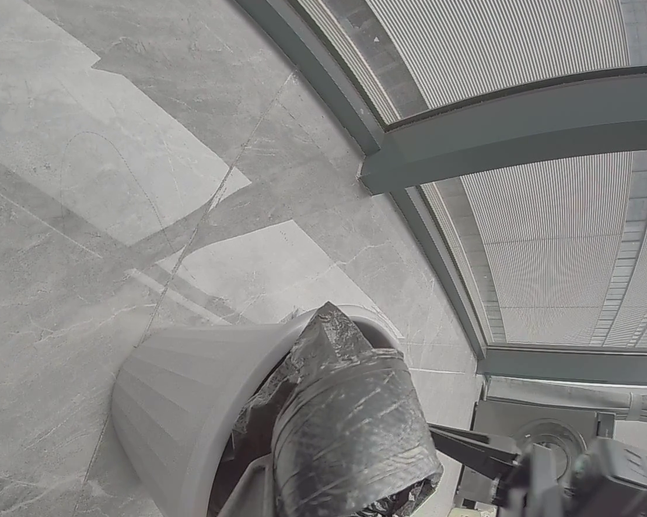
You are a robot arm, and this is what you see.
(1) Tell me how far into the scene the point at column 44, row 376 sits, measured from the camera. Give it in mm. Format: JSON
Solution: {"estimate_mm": 194}
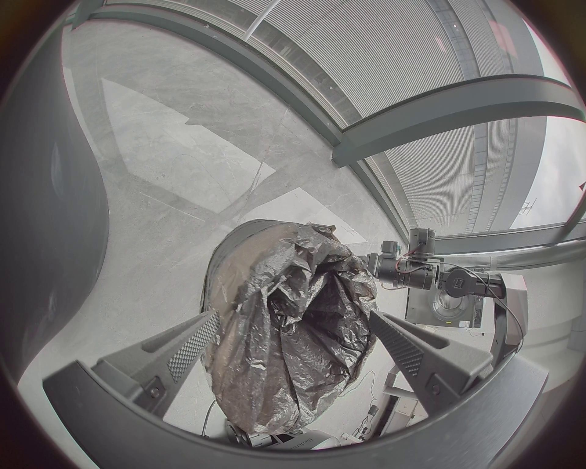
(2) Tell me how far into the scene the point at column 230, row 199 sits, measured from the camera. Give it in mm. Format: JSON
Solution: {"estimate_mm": 331}
